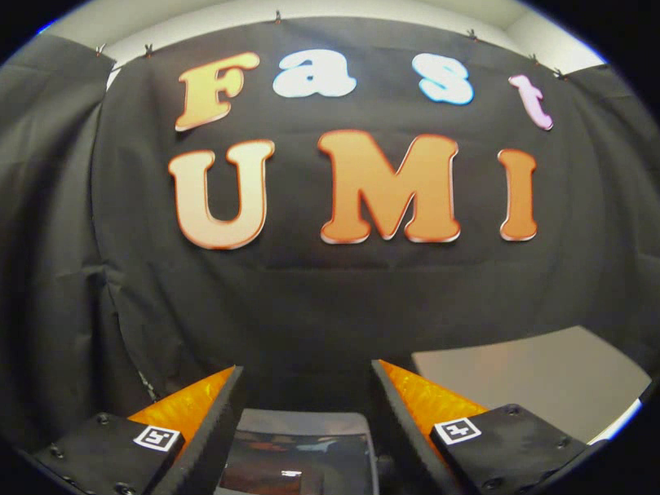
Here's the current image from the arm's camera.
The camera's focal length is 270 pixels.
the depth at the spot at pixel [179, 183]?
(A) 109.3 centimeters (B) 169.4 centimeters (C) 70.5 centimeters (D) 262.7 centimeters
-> C
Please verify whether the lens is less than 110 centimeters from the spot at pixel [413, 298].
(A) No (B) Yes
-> B
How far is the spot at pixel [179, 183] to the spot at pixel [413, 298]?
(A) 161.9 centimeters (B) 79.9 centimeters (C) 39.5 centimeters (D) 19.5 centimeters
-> B
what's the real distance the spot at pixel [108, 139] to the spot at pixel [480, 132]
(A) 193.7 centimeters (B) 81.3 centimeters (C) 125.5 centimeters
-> C
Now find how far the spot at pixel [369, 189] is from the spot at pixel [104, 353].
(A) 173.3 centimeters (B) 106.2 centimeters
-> B
